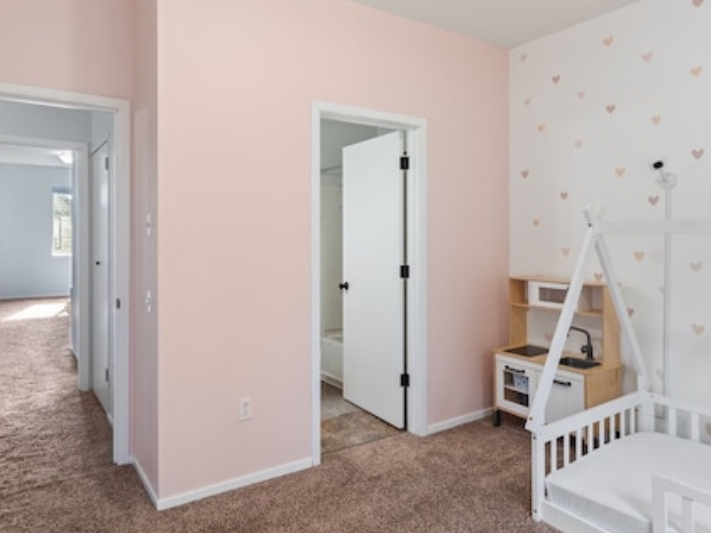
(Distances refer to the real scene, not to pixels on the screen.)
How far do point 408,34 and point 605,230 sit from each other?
172 centimetres

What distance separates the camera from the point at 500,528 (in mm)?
2258

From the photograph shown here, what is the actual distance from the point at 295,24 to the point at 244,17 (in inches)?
12.0

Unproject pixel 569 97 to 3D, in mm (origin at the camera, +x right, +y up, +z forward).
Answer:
(1428, 1142, 3250)

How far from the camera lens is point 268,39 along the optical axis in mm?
2521

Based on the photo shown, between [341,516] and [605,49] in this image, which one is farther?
[605,49]

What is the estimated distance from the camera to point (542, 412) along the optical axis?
7.58 feet

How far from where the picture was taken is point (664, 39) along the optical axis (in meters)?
2.76

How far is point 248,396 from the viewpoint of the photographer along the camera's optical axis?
2564 millimetres

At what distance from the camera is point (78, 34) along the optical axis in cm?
247

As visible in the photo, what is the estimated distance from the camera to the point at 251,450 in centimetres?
259

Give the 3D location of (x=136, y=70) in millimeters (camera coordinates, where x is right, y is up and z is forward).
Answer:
(-1219, 1093, 2579)

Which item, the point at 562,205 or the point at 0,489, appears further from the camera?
the point at 562,205

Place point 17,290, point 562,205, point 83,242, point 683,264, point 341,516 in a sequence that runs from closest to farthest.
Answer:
point 341,516 < point 683,264 < point 562,205 < point 83,242 < point 17,290

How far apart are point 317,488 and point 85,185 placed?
3.16m

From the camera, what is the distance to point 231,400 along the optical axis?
251cm

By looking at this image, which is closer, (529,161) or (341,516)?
(341,516)

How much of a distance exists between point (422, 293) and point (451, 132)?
3.67 ft

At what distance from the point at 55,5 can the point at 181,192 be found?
1249 mm

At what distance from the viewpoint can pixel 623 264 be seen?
3.03 meters

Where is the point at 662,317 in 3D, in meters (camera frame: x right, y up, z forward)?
(1.74, -0.28, 2.87)

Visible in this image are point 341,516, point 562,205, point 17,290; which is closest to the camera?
point 341,516

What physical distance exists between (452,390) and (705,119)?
2.18 metres
